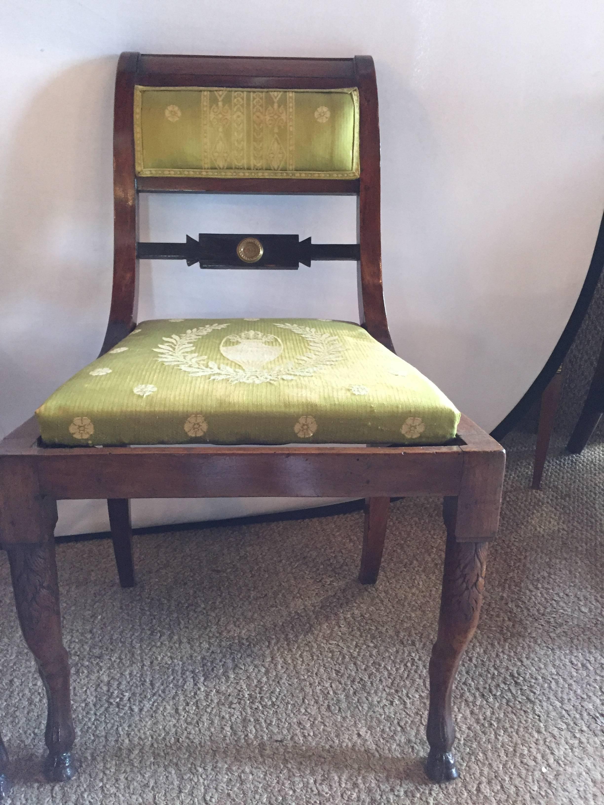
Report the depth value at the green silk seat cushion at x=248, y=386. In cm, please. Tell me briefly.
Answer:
The camera is separated from the green silk seat cushion at x=248, y=386 by 86.0 cm.
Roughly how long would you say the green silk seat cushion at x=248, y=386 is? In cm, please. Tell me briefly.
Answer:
Lengthwise, the green silk seat cushion at x=248, y=386 comes in at around 40.0 cm.
